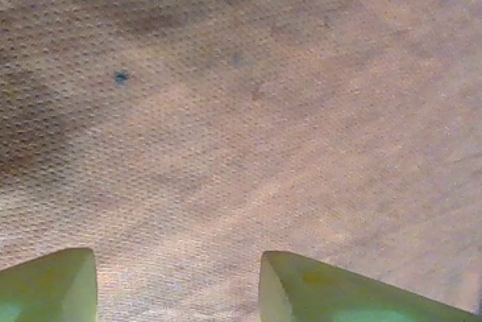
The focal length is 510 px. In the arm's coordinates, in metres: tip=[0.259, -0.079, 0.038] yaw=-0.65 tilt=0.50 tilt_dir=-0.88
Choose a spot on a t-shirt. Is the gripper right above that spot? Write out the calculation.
T-shirt: pixel (210, 37)
Going straight down, the gripper lands at: (115, 178)
Error right in the picture ≈ 0.023 m
Error up in the picture ≈ 0.030 m
Picture right, in the arm's axes = (cos(yaw), sin(yaw)) = (cos(-0.65), sin(-0.65)) = (0.796, -0.605)
Picture up, in the arm's axes = (-sin(yaw), cos(yaw)) = (0.605, 0.796)
Move = error right × picture right + error up × picture up = 0.023 × (0.796, -0.605) + 0.030 × (0.605, 0.796) = (0.036, 0.010) m
New position = tip + move = (0.259, -0.079) + (0.036, 0.010) = (0.295, -0.069) m
Length of the move = √(0.036² + 0.010²) = 0.037 m
Lined up (within 0.02 m)? 0.037 ≥ 0.02, so no
